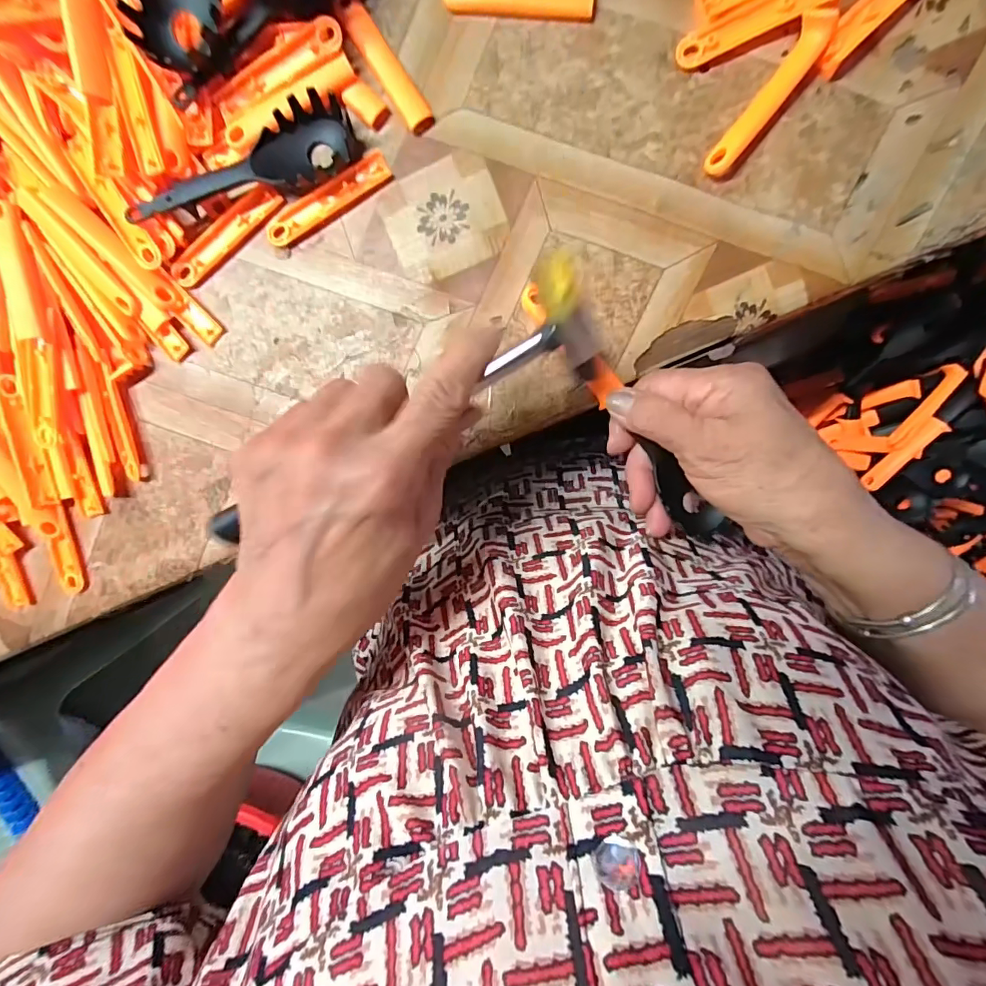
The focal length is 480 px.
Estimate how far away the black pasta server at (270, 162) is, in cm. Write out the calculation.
Endpoints: (141, 222), (330, 95)
Physical size ≈ 12.2 cm
Apparent size = √((330 − 141)² + (222 − 95)²) = 228 px
Distance from the camera = focal length × physical size / apparent size = 480 × 12.2 / 228 = 25.7 cm
